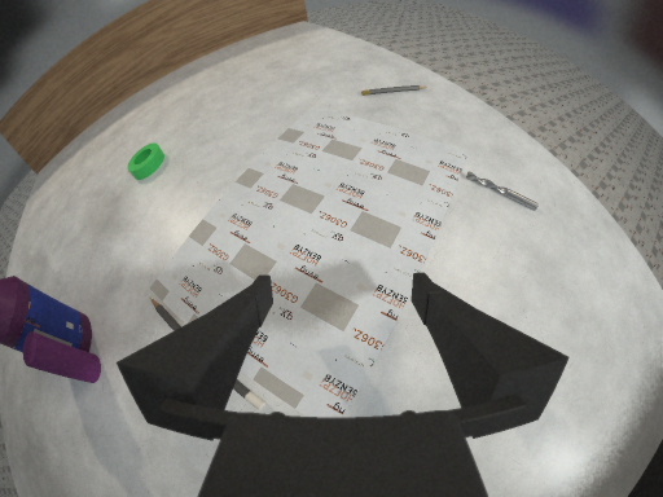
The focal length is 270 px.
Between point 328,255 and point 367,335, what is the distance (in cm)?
7.3

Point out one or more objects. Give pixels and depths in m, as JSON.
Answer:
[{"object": "cylinder", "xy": [60, 359], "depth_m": 0.141}, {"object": "pencil", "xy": [238, 386], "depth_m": 0.171}, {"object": "bottle", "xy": [39, 317], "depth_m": 0.142}]

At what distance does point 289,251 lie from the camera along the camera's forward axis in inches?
9.04

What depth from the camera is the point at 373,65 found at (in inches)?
15.51

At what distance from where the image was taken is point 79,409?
0.541ft

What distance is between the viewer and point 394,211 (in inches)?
9.38

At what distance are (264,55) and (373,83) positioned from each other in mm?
296

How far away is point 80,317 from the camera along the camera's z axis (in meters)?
0.202

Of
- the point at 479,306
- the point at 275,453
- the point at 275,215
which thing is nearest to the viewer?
the point at 275,453

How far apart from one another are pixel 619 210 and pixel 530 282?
182.6 centimetres

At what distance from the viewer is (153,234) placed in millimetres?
260

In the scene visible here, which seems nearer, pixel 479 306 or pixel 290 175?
pixel 479 306

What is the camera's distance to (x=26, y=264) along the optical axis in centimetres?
28.1

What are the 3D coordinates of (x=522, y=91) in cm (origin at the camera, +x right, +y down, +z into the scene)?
(159.7, -131.5, 163.5)

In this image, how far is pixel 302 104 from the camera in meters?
0.345

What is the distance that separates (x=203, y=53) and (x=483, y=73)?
2.299 meters

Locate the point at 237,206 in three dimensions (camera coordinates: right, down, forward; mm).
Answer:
(-94, -42, 262)

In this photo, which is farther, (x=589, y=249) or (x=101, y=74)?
(x=101, y=74)
